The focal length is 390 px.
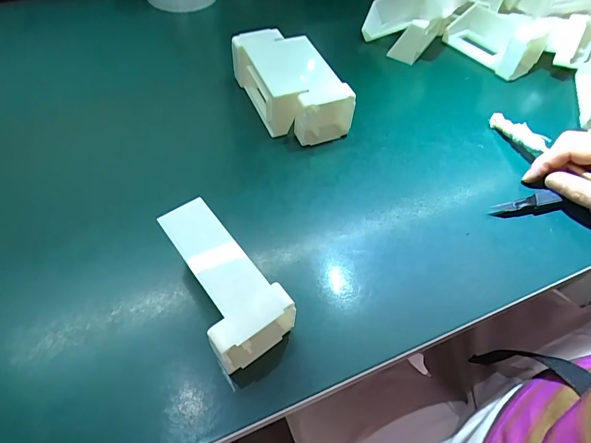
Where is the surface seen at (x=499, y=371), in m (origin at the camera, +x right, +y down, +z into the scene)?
(0.216, 0.159, 0.411)

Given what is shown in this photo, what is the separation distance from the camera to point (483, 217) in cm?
34.9

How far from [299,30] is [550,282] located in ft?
1.673

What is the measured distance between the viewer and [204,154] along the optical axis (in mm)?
790

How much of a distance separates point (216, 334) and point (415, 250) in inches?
7.23

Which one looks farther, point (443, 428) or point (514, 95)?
point (514, 95)

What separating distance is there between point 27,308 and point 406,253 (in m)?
0.965

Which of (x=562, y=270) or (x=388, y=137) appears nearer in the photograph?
(x=562, y=270)

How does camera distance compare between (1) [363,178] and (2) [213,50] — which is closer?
(1) [363,178]

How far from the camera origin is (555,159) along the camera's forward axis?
356mm

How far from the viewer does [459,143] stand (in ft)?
1.329

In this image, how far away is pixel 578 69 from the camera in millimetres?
479

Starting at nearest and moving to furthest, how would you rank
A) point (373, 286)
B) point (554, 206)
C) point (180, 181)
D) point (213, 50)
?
point (373, 286), point (554, 206), point (213, 50), point (180, 181)

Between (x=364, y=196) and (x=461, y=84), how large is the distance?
0.238m

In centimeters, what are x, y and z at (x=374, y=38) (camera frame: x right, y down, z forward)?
(10.3, -24.0, 50.9)

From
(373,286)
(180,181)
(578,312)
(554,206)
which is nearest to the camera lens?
(373,286)

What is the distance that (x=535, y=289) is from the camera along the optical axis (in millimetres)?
311

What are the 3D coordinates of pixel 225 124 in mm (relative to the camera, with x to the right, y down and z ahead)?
(-129, -179, 716)

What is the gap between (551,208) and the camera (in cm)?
35.1

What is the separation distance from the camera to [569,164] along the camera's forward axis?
1.156ft

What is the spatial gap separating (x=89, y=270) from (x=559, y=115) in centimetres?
98.2

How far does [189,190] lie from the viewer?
0.857m

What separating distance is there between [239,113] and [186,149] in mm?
160
